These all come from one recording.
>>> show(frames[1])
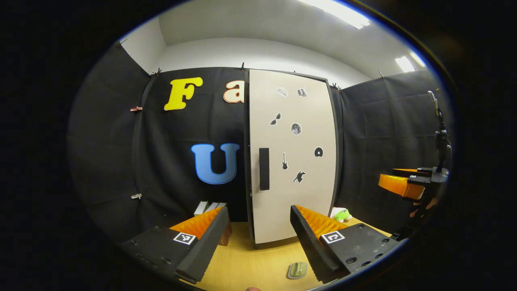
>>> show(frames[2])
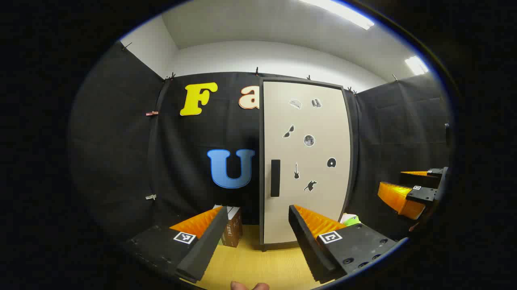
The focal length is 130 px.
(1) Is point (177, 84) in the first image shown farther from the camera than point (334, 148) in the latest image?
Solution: yes
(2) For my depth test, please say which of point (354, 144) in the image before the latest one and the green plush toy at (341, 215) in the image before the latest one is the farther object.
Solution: point (354, 144) in the image before the latest one
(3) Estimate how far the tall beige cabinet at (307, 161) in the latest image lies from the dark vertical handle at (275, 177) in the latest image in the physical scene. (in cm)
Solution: ~13.4 cm
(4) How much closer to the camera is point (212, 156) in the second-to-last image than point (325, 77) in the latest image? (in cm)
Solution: 16.2 cm
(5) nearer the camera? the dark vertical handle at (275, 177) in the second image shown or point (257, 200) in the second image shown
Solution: the dark vertical handle at (275, 177) in the second image shown
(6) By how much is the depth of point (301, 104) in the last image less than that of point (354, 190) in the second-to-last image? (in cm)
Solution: 37.8 cm
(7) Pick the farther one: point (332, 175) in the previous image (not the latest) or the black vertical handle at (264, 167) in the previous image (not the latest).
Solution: point (332, 175) in the previous image (not the latest)
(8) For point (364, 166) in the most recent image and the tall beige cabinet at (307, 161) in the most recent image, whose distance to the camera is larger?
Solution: point (364, 166) in the most recent image
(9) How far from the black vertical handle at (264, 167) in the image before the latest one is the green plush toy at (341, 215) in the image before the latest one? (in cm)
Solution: ~74.9 cm
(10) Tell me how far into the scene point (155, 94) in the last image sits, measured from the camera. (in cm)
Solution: ~71.6 cm
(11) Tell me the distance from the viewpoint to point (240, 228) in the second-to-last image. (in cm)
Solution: ~67.5 cm
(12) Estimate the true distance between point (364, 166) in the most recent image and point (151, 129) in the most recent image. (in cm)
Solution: ~173.7 cm
